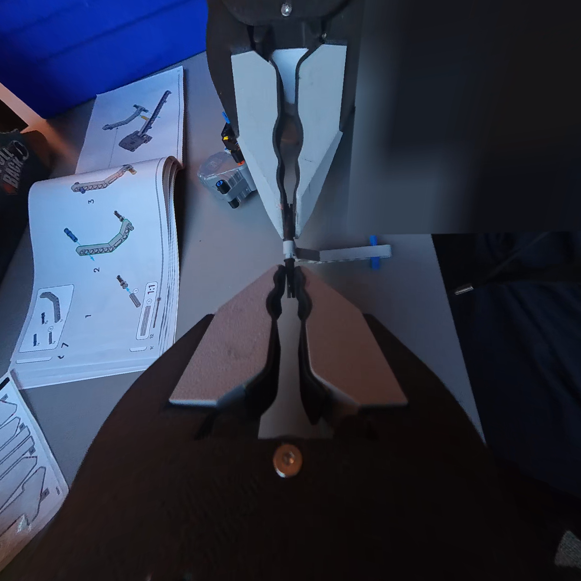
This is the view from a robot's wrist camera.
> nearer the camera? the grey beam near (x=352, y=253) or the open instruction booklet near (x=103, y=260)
It looks like the grey beam is nearer.
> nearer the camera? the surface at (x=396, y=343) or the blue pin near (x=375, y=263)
It looks like the surface at (x=396, y=343) is nearer.
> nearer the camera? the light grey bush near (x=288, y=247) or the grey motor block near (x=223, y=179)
It looks like the light grey bush is nearer.
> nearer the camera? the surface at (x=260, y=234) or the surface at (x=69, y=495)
It looks like the surface at (x=69, y=495) is nearer.
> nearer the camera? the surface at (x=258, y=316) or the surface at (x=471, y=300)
It looks like the surface at (x=258, y=316) is nearer.
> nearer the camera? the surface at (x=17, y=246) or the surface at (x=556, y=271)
It looks like the surface at (x=556, y=271) is nearer.
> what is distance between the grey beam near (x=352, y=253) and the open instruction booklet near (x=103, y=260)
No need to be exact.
That's roughly 21 cm.
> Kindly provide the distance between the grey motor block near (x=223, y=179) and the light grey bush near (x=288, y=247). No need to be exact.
I get 9 cm.
